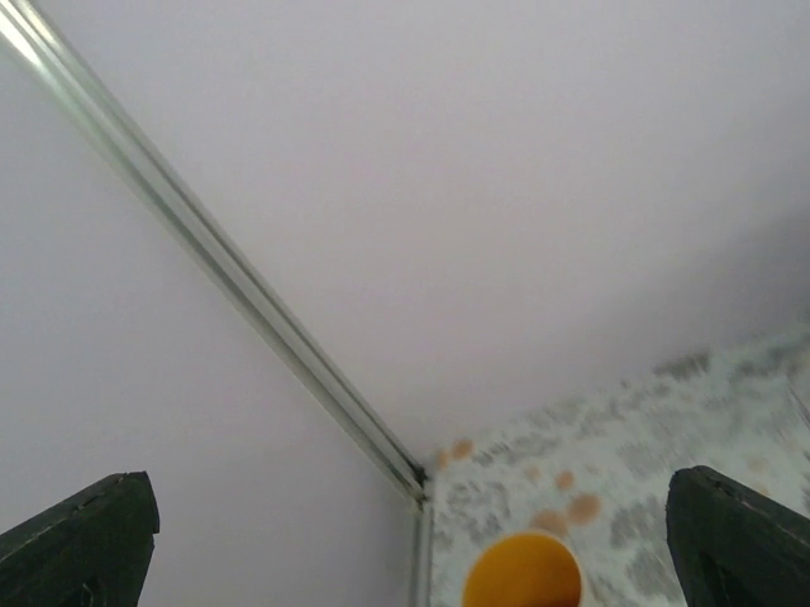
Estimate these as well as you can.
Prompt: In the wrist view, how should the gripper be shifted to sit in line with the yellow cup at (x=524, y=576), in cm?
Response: right: 8.8 centimetres, down: 27.4 centimetres

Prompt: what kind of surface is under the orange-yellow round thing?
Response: a pale surface with grey and orange blotches

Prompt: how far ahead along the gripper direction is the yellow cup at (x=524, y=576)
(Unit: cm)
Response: 20.3 centimetres

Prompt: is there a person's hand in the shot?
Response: no, no hand visible

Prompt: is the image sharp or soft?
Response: It's fairly soft and blurry, especially on the patterned surface.

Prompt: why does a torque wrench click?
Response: It clicks to tell you the set torque has been reached so you stop tightening.

